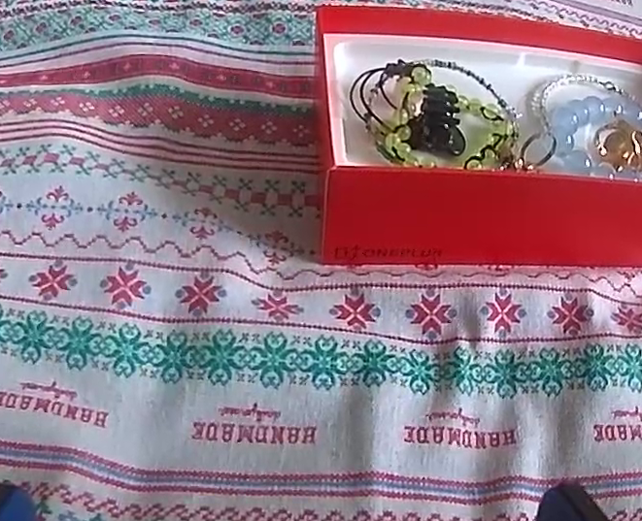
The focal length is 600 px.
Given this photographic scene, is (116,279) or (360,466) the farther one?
(116,279)

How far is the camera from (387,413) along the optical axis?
195mm

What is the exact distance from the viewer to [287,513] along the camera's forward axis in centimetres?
17.0

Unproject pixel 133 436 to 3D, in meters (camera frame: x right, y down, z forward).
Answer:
(-0.063, 0.058, 0.188)

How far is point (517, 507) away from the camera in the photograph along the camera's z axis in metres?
0.177

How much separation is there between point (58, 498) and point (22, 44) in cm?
24.9

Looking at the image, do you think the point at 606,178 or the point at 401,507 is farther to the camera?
the point at 606,178

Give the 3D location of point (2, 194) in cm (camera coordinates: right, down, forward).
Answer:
(-13.1, -3.0, 22.2)

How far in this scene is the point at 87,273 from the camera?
8.38 inches

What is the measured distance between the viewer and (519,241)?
22.5cm

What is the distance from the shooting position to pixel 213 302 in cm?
21.3

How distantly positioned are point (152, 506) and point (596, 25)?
37.9 centimetres

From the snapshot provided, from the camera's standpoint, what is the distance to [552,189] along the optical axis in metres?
0.199

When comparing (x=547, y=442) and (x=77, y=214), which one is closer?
(x=547, y=442)

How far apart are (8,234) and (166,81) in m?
0.106

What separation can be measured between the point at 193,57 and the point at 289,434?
0.626 feet

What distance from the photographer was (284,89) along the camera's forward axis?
0.940 feet

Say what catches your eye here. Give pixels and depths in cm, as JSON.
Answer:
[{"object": "bedspread", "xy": [114, 313], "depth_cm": 20.5}]
